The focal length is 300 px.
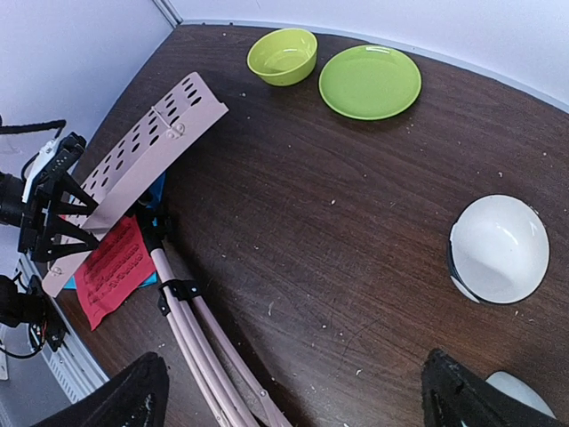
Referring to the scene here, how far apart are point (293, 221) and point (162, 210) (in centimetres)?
21.0

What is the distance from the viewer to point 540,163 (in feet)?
1.003

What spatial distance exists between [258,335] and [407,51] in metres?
0.488

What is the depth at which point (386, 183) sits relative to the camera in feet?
1.191

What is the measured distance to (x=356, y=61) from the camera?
0.427 meters

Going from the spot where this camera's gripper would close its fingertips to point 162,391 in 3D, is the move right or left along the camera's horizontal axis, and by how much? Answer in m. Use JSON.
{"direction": "left", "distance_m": 0.047}

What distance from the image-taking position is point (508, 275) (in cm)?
26.2

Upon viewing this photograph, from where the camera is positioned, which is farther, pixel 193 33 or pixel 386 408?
pixel 193 33

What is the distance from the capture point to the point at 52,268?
1.129ft

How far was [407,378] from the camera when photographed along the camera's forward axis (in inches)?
11.08

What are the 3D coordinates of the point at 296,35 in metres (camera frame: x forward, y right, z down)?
(0.440, 0.013, -0.291)

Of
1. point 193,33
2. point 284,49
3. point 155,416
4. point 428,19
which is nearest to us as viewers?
point 155,416

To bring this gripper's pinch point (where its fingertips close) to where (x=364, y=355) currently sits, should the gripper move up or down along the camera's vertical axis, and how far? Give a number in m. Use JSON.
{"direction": "down", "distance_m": 0.106}

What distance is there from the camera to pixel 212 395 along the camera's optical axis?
0.288 metres

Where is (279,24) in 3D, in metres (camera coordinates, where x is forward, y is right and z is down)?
(0.537, -0.019, -0.382)

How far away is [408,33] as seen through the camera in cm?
41.5

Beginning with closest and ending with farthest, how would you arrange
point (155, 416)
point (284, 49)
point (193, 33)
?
point (155, 416) < point (284, 49) < point (193, 33)

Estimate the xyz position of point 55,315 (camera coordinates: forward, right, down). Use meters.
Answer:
(0.453, -0.466, 0.207)

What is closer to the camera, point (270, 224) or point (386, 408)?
point (386, 408)

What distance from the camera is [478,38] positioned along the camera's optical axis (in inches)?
13.39

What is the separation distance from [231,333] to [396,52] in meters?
0.466

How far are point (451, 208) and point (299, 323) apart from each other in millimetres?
228

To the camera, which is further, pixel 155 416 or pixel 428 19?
pixel 428 19

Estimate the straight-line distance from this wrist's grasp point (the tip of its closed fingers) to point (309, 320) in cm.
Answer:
25.5

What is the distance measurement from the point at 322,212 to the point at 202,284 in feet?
0.614

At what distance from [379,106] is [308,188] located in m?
0.155

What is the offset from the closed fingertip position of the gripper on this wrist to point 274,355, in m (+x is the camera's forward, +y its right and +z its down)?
(0.241, -0.019, 0.117)
